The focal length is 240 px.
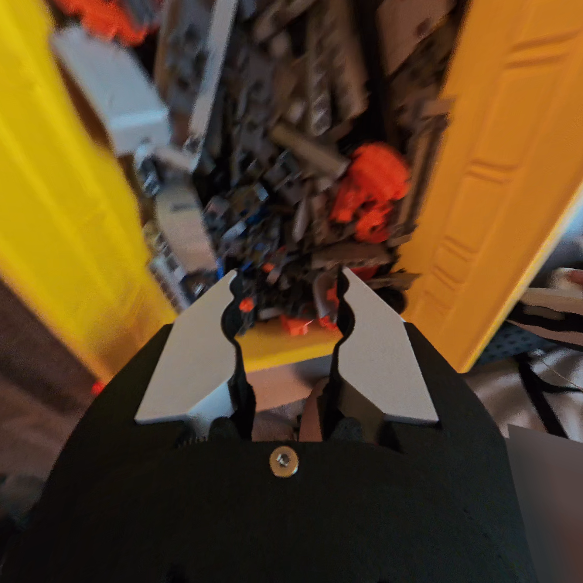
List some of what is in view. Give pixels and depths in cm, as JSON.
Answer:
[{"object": "yellow plastic bin", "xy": [63, 189], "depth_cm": 9.0}]

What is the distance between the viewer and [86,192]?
10.1cm

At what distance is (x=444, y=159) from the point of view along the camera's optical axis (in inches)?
6.04

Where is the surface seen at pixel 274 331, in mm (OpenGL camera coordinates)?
(-15, -36, -222)

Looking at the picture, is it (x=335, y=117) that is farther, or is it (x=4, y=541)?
(x=4, y=541)

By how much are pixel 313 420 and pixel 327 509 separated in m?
0.272

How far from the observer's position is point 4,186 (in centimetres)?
6.9

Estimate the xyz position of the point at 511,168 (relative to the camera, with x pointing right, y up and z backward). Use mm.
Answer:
(110, 62, -123)

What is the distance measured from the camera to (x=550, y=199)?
0.368 ft

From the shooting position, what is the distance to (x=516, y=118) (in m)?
0.116

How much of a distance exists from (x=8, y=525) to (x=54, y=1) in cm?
289.4

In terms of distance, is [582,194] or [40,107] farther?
[582,194]

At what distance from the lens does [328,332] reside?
0.221 meters

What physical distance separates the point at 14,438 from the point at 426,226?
2123mm

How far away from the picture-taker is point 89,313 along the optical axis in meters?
0.096

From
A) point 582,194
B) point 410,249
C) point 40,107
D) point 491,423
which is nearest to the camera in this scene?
point 491,423

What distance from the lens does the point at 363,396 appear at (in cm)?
6.6

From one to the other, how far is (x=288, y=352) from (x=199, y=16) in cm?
19.7
